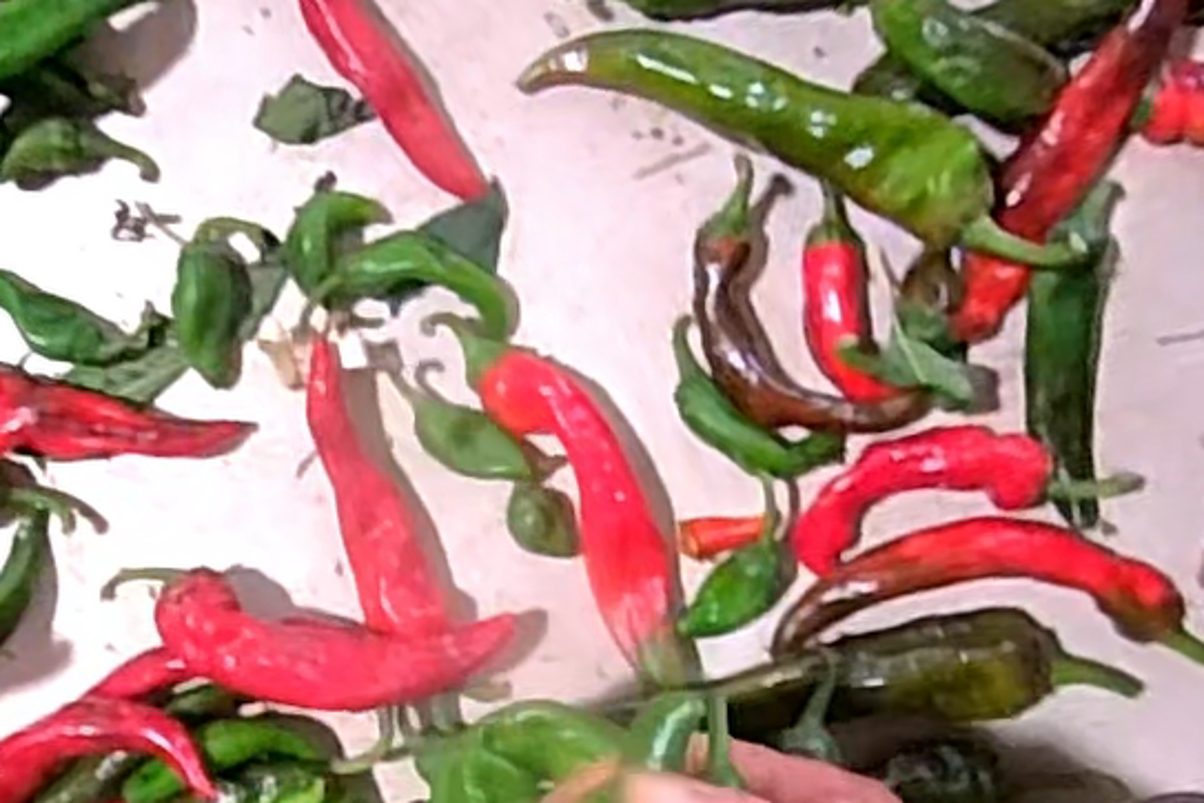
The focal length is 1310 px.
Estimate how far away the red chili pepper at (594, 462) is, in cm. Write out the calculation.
Edges: (473, 328), (676, 684)
Real size ≈ 13.3 cm
Size in pixels = √((676 - 473)² + (684 - 328)²) = 410 px
Depth = focal length × real size / size in pixels = 1310 × 13.3 / 410 = 42.5 cm
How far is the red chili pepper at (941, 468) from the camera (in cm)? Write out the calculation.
Edges: (793, 543), (1054, 459)
Real size ≈ 8.6 cm
Size in pixels = √((1054 - 793)² + (543 - 459)²) = 274 px
Depth = focal length × real size / size in pixels = 1310 × 8.6 / 274 = 41.1 cm
